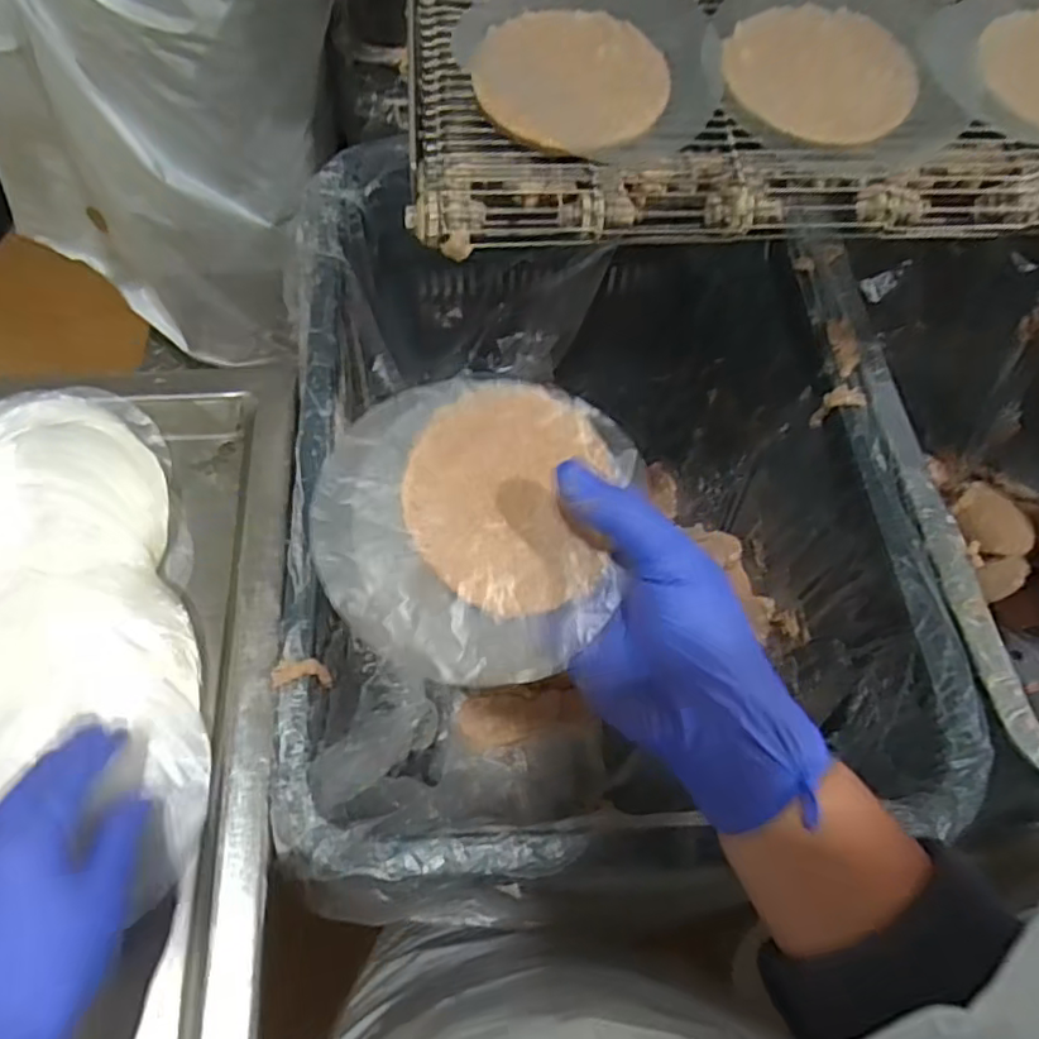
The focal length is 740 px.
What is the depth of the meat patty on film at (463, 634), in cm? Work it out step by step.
Opposite edges: (316, 483), (640, 483)
Real size ~ 13.3 cm
Size in pixels = 640 - 316 = 324 px
Distance = focal length * real size / size in pixels = 740 * 13.3 / 324 = 30.4 cm
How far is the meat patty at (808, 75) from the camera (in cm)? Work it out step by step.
Opposite edges: (722, 75), (918, 75)
Real size ~ 9.0 cm
Size in pixels = 918 - 722 = 196 px
Distance = focal length * real size / size in pixels = 740 * 9.0 / 196 = 34.0 cm
